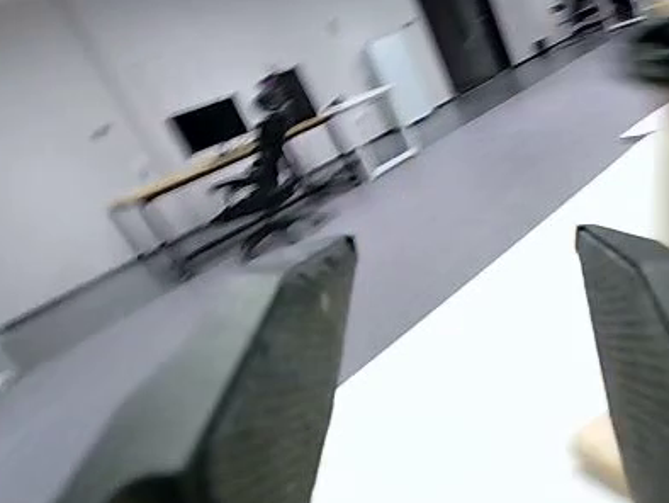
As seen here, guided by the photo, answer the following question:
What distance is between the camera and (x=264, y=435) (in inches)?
2.74

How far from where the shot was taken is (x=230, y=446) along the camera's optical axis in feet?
0.208

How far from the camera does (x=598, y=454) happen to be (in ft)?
0.982

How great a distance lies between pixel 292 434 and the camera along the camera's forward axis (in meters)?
0.076

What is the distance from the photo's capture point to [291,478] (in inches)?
2.98

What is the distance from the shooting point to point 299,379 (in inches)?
3.06

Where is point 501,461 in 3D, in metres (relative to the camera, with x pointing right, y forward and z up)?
(0.113, 0.341, -0.142)

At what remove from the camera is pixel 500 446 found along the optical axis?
35.4 centimetres

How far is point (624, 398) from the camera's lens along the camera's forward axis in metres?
0.074

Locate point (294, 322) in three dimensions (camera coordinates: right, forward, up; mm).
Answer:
(-5, 77, -10)

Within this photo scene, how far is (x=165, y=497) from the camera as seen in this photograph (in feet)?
0.193
